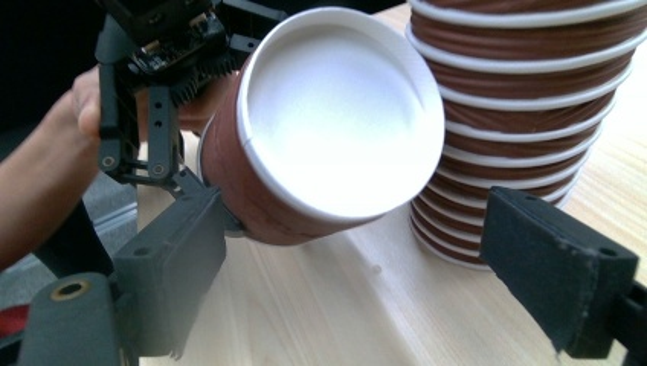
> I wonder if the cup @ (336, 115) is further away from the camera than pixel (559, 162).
no
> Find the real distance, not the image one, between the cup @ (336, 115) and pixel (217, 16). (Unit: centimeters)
12.4
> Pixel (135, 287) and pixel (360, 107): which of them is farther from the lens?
pixel (360, 107)
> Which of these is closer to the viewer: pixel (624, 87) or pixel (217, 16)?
pixel (217, 16)
